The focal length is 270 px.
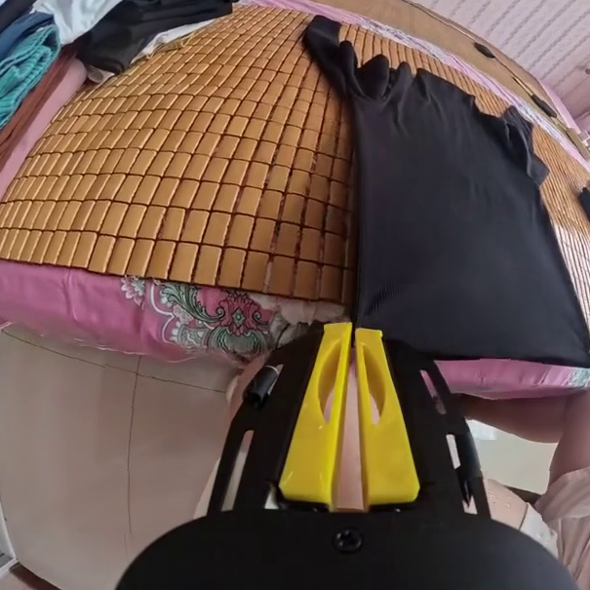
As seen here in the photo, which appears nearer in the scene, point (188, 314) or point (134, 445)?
point (188, 314)

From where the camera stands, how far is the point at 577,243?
0.473 metres

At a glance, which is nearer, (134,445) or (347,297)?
(347,297)

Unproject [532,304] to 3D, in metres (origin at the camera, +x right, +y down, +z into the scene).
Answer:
(0.395, 0.007, 0.346)

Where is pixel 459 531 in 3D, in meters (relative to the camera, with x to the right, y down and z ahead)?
(0.031, 0.048, 0.035)

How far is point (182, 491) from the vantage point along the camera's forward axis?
66.1 centimetres

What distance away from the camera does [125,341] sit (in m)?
0.319

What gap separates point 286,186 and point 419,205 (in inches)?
7.49

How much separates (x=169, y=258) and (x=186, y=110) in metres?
0.250

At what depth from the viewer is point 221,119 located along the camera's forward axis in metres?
0.361

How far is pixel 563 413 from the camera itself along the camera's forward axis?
0.396 metres

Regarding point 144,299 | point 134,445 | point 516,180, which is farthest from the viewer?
point 134,445

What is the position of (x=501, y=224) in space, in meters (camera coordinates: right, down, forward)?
(0.360, -0.138, 0.392)

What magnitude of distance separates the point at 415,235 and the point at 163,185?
32.6 centimetres

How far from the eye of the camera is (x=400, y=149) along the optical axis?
39.6 cm

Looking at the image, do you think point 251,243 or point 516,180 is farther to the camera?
point 516,180

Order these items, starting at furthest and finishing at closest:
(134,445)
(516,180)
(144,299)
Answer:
(134,445)
(516,180)
(144,299)

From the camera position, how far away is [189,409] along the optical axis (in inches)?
29.40

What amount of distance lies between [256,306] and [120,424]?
73.4 centimetres

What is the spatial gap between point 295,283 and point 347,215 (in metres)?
0.119

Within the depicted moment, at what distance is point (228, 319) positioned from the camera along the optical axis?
0.987ft

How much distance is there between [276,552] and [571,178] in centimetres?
124.9

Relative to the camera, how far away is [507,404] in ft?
1.599
